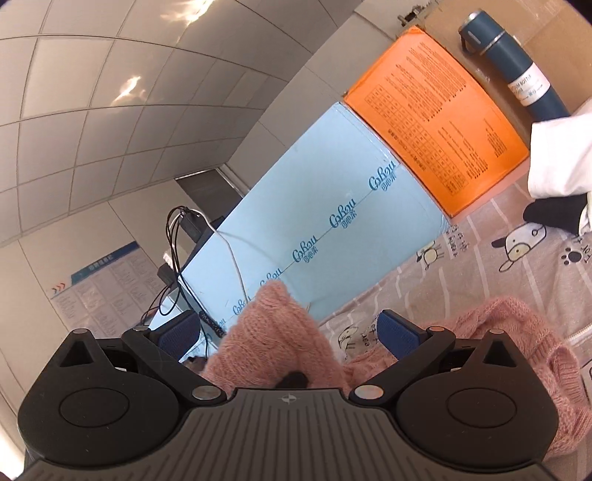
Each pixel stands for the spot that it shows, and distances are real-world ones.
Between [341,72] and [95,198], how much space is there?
11.880ft

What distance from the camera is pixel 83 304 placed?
1939 mm

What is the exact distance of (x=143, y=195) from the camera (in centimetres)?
313.2

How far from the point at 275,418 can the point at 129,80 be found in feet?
7.963

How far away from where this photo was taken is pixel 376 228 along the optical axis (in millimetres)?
425

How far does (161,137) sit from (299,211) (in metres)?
2.854

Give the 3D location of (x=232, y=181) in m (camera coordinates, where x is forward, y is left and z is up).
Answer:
(4.656, 0.928, 1.138)

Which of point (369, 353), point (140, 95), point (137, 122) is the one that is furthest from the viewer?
point (137, 122)

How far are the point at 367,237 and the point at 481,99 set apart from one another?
30.8 cm

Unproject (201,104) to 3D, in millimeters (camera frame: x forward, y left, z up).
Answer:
(2717, 951, 1599)

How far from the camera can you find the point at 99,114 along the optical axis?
1.658m

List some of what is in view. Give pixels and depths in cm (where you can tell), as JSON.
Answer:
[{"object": "cartoon-print sheet", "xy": [481, 259], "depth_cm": 23.2}, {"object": "white cloth", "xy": [558, 155]}]

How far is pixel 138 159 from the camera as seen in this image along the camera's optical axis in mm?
2627

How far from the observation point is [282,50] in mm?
2840

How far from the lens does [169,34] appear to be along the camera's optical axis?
4.995 feet

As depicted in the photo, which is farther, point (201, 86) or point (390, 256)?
point (201, 86)

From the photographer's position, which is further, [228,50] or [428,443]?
[228,50]

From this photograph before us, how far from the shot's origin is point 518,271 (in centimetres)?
18.4
